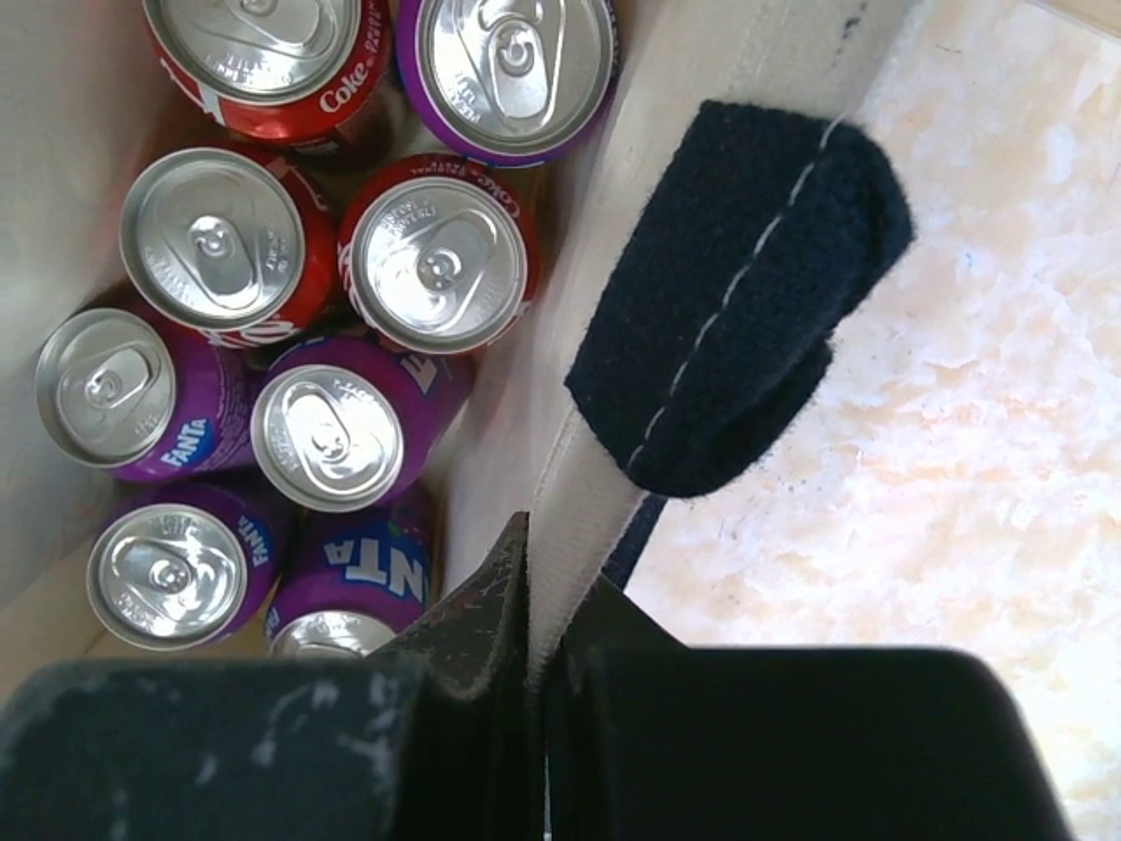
How far from the camera would you say the purple aluminium soda can @ column 356, row 586 is? Round it.
=> 26 centimeters
Does the beverage @ column 228, row 232 surpass 10 centimeters in width?
=> no
Give the depth of the beverage @ column 228, row 232 relative to the camera. Round it.
=> 21 centimeters
